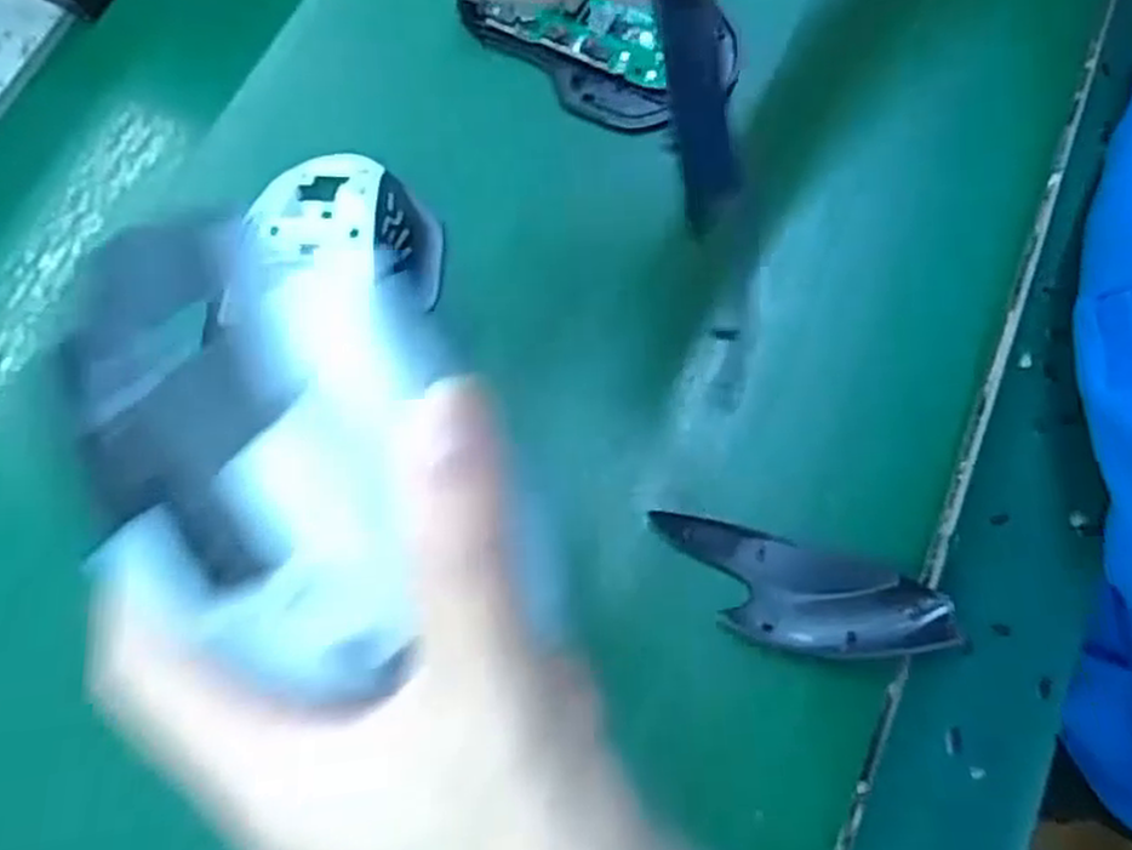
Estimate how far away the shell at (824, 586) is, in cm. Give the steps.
Edges: (656, 532), (957, 614)
Physical size: about 10.2 cm
Size in pixels = sqrt((957 - 656)^2 + (614 - 532)^2) = 312 px
Focal length: about 930 px
Distance = focal length * physical size / size in pixels = 930 * 10.2 / 312 = 30.4 cm
